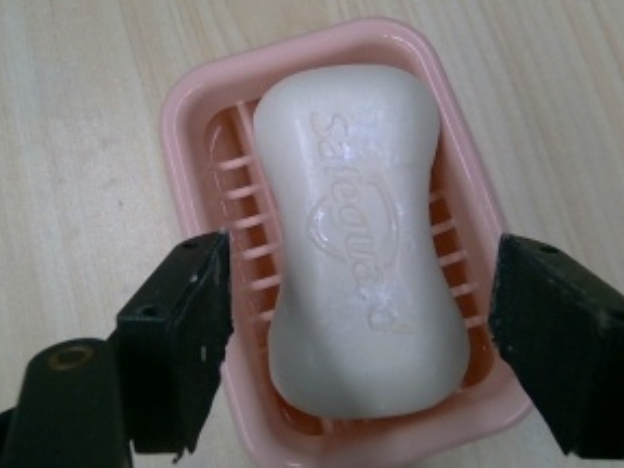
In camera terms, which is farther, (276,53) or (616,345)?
(276,53)

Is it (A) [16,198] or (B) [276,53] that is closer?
(B) [276,53]

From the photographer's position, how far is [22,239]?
162 mm

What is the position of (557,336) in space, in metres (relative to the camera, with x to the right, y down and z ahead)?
(0.040, 0.017, 0.076)

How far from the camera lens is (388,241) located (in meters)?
0.11

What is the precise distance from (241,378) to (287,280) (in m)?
0.03

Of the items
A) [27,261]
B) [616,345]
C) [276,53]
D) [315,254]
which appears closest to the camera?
[616,345]

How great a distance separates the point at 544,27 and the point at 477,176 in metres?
0.08

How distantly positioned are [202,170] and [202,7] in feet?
0.24

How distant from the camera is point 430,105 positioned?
4.91 inches

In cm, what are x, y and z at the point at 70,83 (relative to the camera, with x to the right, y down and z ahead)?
(-8.8, -5.5, 17.0)

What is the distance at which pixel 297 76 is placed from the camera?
0.12 metres

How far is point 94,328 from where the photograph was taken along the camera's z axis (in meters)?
0.16

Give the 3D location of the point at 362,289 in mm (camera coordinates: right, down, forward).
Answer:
(12, 13, 111)

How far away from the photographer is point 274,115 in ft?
0.40

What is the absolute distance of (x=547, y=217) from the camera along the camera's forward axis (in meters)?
0.16

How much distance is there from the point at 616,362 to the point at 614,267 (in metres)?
0.11

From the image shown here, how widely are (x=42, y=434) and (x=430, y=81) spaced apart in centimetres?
12.4

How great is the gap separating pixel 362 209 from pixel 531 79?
0.320 feet

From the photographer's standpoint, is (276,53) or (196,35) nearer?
(276,53)

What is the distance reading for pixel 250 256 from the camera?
0.474ft

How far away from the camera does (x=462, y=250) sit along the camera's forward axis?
5.40 inches

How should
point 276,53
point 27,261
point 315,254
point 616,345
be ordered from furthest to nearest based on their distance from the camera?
1. point 27,261
2. point 276,53
3. point 315,254
4. point 616,345
